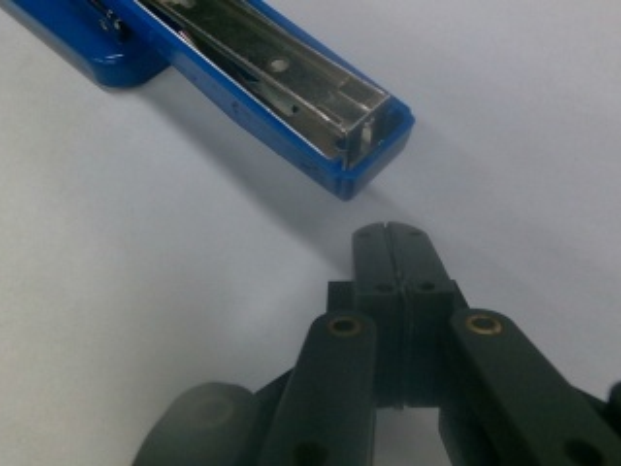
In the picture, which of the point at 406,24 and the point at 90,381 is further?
the point at 406,24

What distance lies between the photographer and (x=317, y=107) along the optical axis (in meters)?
0.085

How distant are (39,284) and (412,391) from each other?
0.313 feet

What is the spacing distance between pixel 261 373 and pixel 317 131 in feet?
0.192

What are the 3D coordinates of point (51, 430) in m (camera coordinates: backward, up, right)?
(-0.100, -0.045, -0.058)

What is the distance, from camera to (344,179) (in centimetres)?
8.6

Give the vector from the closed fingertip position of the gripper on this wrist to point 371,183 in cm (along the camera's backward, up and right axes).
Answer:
(-0.9, 2.3, -0.1)

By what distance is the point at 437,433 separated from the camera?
0.284 ft

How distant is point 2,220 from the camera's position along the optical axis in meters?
0.119

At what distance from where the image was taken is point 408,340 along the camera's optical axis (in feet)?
0.248

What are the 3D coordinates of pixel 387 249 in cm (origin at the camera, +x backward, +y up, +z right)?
(-8.7, -0.3, 1.6)

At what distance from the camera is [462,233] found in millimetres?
114

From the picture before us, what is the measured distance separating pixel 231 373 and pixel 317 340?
4.4 cm

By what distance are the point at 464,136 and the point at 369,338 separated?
84mm

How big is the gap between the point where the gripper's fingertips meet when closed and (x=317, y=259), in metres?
0.017

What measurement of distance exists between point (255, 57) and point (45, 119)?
0.076 m

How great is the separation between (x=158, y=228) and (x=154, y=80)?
5.0cm

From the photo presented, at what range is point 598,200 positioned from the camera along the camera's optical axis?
11.6 centimetres

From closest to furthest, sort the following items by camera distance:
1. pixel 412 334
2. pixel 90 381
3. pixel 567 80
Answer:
1. pixel 412 334
2. pixel 90 381
3. pixel 567 80

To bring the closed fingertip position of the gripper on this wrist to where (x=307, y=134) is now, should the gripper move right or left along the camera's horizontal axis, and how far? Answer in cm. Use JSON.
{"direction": "left", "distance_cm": 1.9}

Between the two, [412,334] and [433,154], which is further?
[433,154]

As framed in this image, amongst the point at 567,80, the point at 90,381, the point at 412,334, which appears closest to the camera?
the point at 412,334

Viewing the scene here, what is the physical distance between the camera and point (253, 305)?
0.108m

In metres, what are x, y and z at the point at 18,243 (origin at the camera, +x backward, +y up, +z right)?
(-0.116, -0.003, -0.076)

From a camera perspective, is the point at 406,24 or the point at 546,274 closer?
the point at 546,274

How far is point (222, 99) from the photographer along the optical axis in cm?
10.2

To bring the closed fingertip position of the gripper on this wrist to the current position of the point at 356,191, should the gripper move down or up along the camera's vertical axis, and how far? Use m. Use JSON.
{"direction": "up", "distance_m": 0.018}
